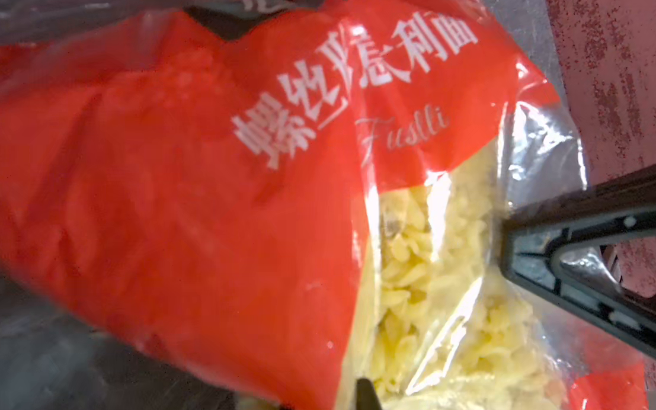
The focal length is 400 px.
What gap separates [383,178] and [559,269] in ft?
0.19

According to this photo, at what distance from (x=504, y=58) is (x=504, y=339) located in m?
0.08

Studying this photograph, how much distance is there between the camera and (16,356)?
10.2 centimetres

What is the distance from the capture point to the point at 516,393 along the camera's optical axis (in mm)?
126

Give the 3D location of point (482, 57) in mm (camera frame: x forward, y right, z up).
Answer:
(120, 47, 43)

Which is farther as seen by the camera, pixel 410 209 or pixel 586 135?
pixel 586 135

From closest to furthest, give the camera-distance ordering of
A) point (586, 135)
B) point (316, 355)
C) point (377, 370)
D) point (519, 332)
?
point (316, 355), point (377, 370), point (519, 332), point (586, 135)

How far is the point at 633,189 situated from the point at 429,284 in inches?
2.61

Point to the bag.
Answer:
(133, 191)

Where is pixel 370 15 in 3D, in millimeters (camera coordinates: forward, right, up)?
(104, 11, 48)

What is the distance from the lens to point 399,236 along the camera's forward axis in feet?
0.36

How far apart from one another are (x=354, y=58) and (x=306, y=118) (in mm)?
23

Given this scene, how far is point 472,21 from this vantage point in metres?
0.12

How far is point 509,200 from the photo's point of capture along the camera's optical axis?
126 millimetres

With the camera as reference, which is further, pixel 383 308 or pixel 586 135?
pixel 586 135

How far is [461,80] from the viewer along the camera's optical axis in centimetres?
11.5

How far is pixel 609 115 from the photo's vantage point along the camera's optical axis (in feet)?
1.68

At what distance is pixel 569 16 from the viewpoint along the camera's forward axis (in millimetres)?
508
